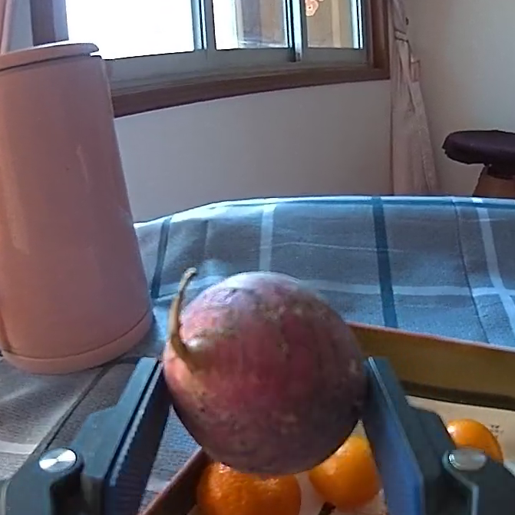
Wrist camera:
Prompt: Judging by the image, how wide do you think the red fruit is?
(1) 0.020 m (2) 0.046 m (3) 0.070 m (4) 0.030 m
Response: 2

